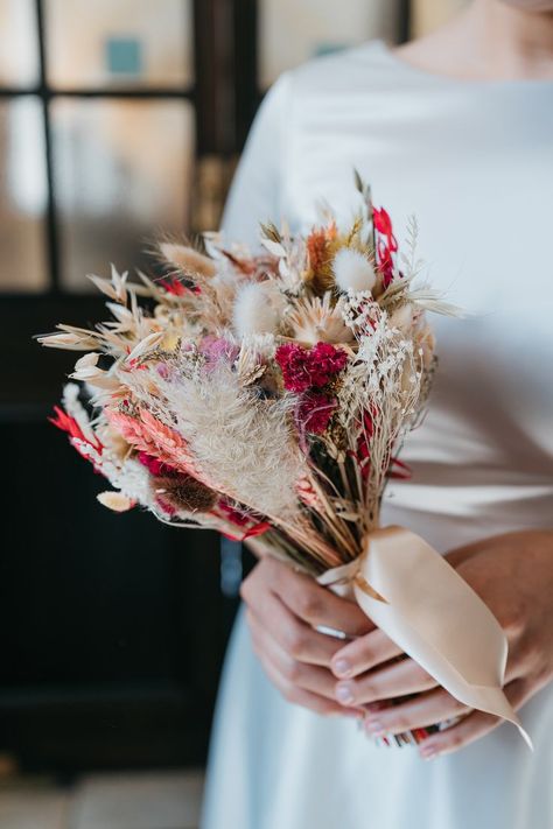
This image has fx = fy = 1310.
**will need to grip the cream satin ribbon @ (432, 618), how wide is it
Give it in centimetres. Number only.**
5.6

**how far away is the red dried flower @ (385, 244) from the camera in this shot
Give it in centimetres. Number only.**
79.0

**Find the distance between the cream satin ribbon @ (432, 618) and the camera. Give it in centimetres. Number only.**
80.4

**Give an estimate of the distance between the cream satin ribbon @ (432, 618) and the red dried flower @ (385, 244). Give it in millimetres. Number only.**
231

